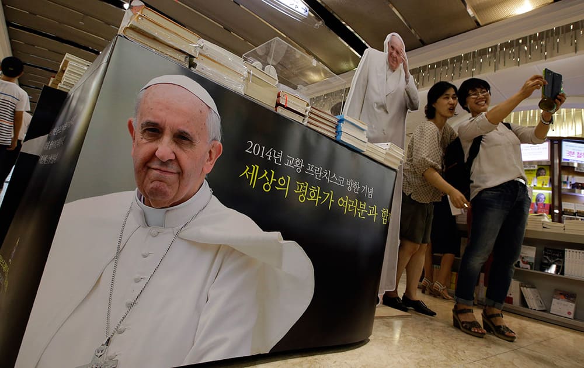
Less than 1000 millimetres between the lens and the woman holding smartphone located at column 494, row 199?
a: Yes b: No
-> b
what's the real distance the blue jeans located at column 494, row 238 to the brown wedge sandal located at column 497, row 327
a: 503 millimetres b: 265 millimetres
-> a
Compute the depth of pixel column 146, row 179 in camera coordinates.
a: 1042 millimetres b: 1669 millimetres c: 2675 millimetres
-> a
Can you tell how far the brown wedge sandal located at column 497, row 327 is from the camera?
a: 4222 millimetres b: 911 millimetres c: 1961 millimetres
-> c
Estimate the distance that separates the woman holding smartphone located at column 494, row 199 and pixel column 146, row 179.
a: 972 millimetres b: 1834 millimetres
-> b
